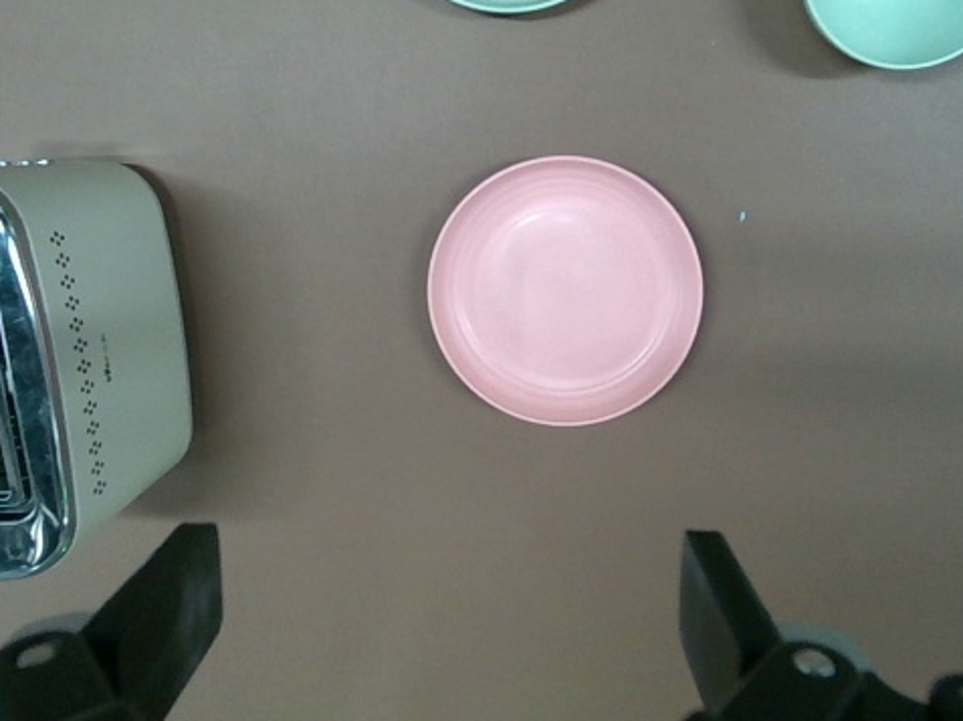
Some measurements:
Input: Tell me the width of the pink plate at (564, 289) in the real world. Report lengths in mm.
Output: 204 mm
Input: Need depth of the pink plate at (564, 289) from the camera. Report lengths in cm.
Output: 59.1 cm
